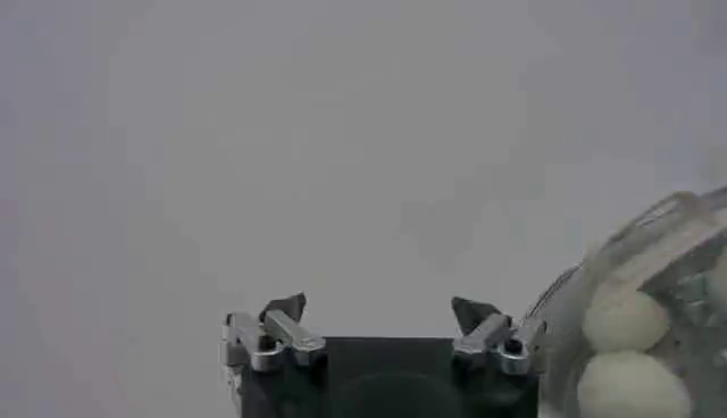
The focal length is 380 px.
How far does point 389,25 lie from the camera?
442mm

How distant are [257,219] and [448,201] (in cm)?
22.6

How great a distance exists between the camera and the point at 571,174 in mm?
417

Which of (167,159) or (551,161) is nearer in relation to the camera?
(551,161)

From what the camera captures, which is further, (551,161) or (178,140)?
(178,140)

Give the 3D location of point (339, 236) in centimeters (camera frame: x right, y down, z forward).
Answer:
(-3.0, 2.7, 43.9)

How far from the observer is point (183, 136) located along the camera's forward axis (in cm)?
45.7

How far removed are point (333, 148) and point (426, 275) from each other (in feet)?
0.601

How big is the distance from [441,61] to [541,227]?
0.221 metres

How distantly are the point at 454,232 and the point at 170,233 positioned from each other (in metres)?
0.340

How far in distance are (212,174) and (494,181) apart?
1.093 feet

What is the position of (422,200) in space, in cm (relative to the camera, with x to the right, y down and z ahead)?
(6.6, -1.6, 43.3)

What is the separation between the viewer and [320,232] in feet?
1.448

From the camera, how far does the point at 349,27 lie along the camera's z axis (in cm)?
44.5

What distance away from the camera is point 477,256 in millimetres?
422

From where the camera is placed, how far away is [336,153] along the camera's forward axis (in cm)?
44.4

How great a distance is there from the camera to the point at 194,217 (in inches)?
17.90

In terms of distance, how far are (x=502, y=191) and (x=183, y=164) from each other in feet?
1.249

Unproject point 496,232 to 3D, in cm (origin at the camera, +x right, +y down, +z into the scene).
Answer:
(14.9, 2.1, 42.2)

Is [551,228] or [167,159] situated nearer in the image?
[551,228]

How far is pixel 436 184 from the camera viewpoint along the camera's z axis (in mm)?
432
